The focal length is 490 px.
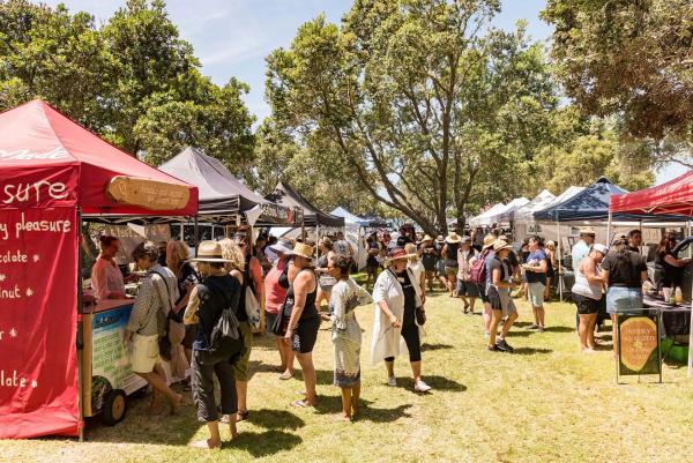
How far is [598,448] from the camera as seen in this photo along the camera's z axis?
4.45m

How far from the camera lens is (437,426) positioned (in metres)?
5.02

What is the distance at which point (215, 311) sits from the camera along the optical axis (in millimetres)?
4262

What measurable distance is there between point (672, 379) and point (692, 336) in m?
0.61

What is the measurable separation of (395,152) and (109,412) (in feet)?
66.0

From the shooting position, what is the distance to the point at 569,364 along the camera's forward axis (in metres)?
7.09

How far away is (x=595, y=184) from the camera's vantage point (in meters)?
12.9

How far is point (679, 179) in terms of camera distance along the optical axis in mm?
6926

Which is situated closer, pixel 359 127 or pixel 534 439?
pixel 534 439

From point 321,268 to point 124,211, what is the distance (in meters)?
3.17

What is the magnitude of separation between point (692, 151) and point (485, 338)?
2704 centimetres

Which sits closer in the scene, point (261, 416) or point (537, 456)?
point (537, 456)

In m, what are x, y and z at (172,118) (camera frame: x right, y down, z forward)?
(-7.25, -4.72, 20.45)

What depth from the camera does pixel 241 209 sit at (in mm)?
8758

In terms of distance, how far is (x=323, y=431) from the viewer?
4.87 meters

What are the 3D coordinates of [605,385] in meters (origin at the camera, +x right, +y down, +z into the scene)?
(3.24, 1.92, 6.13)

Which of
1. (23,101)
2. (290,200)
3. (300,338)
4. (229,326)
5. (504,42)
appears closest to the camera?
(229,326)

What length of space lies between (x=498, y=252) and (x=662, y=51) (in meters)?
6.51

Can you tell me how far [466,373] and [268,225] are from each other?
11.6 m

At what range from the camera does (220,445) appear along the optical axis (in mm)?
4457

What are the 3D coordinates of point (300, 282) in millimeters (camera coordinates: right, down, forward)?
(-481, 536, 5172)

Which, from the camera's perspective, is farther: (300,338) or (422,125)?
(422,125)

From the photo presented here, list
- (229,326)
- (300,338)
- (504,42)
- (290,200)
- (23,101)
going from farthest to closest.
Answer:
(504,42) → (23,101) → (290,200) → (300,338) → (229,326)
